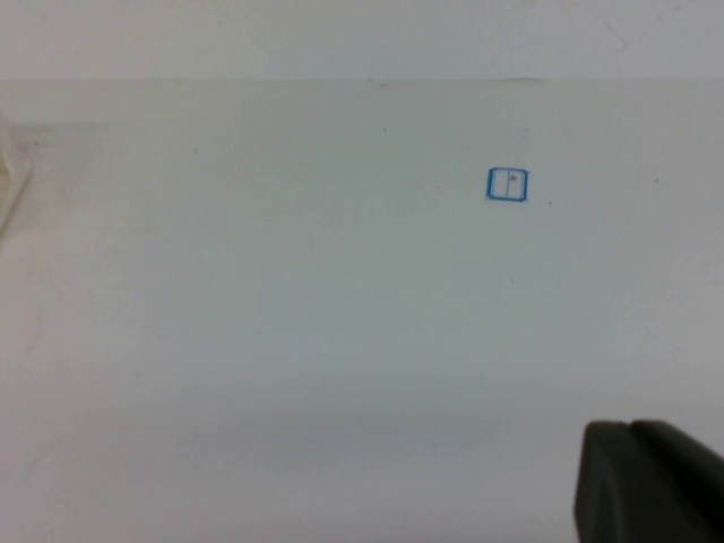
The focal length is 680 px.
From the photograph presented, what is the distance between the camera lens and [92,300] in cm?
37.8

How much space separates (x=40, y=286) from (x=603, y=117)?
0.409 metres

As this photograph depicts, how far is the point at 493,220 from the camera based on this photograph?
430 mm

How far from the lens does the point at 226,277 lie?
0.391m

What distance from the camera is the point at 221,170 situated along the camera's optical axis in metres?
0.474

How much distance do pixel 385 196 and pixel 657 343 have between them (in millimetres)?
188

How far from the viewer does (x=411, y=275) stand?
39.1 cm

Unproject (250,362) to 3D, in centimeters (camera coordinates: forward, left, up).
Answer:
(34.3, 5.1, -4.2)

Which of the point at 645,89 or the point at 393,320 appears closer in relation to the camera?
the point at 393,320

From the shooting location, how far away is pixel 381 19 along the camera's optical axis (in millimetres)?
544

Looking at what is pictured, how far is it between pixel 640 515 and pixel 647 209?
1.284ft

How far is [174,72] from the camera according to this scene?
57.4 cm

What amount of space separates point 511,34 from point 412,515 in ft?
1.343

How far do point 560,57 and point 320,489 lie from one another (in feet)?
1.389

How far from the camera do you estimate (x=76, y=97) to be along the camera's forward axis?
55.0cm

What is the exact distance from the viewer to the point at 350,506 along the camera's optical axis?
0.936 feet

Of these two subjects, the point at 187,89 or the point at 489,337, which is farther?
the point at 187,89

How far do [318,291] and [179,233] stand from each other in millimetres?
103

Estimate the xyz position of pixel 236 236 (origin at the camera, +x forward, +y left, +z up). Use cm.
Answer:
(42.0, 7.1, 2.6)

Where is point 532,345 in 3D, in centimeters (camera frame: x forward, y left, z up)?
(35.1, -9.2, -3.4)
